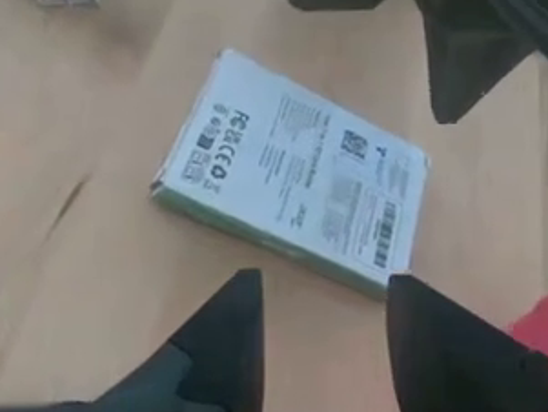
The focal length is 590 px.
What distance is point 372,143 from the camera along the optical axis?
29.5cm

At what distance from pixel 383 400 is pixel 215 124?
5.51 inches

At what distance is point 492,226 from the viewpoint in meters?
0.32

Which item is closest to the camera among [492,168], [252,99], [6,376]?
[6,376]

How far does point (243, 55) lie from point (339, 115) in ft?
0.18

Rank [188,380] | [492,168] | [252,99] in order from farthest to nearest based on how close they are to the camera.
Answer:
[492,168] → [252,99] → [188,380]

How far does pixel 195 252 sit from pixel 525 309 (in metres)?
0.18

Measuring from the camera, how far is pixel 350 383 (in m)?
0.25

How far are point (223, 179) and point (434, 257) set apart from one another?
0.12 metres

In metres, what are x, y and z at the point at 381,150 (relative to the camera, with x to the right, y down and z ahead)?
(0.053, -0.027, 0.295)

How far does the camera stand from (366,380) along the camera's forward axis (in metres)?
0.25

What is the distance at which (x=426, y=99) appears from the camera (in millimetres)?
347

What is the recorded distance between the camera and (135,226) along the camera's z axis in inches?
9.69

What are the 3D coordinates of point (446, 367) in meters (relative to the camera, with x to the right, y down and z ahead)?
(0.023, 0.021, 0.077)

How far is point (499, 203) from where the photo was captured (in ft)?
1.09

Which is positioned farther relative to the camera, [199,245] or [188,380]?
[199,245]

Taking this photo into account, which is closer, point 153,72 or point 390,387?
point 390,387

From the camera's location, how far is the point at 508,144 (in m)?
0.36

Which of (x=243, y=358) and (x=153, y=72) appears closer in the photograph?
(x=243, y=358)

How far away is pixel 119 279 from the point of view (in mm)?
234

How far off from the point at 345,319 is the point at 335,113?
100 millimetres

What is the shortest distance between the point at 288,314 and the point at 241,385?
0.18 m

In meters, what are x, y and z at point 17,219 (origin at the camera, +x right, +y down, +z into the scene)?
(-0.098, 0.005, 0.229)
